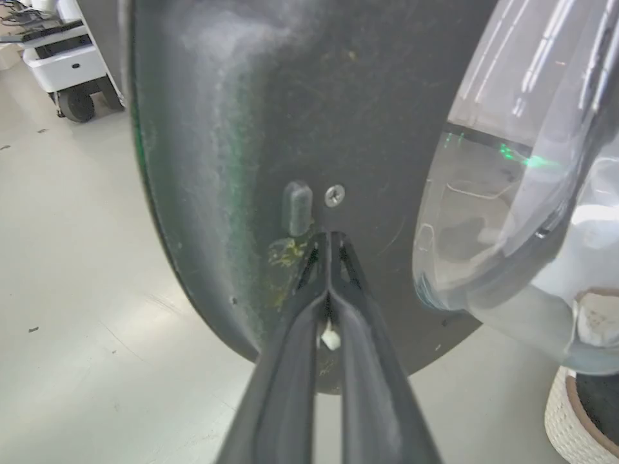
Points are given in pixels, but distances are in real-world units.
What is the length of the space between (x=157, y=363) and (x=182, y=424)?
0.145 meters

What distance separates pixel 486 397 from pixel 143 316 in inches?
29.05

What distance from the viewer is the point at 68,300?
838mm

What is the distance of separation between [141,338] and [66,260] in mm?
401

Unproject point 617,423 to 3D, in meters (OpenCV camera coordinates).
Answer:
(0.424, 0.267, 0.381)

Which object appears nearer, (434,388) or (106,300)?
(434,388)

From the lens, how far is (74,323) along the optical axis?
78.3 centimetres

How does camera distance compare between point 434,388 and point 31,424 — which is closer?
point 434,388

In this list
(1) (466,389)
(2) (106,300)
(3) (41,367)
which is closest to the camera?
(1) (466,389)

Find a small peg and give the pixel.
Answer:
(297, 206)

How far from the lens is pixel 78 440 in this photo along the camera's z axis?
58.4 centimetres

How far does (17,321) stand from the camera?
793mm

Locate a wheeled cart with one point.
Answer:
(66,64)

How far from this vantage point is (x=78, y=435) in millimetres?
591

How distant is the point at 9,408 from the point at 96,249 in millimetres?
430

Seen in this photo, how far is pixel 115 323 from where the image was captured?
764 millimetres

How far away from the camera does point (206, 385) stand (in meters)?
0.623

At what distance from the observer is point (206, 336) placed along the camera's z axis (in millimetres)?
697

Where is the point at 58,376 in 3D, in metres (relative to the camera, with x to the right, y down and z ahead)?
(-0.525, 0.302, 0.685)
